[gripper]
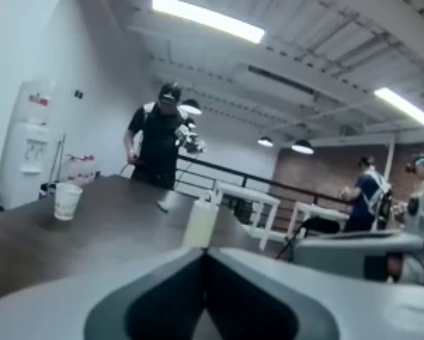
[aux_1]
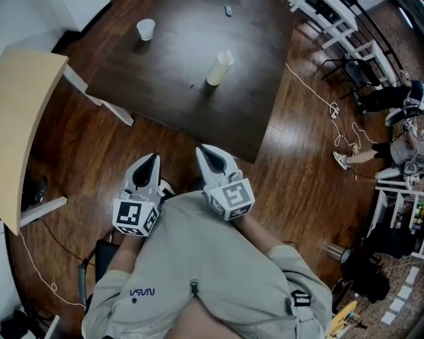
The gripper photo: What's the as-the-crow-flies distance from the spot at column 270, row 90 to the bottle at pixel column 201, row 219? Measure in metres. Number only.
3.63
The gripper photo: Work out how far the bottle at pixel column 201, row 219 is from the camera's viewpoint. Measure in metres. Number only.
0.48
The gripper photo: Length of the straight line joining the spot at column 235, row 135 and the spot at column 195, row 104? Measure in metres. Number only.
1.39
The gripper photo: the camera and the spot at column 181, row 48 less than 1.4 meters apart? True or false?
False
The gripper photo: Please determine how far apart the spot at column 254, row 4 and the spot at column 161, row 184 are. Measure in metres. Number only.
2.16
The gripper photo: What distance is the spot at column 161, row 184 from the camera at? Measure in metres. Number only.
1.61
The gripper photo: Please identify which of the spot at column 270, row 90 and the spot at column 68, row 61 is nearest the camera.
spot at column 68, row 61
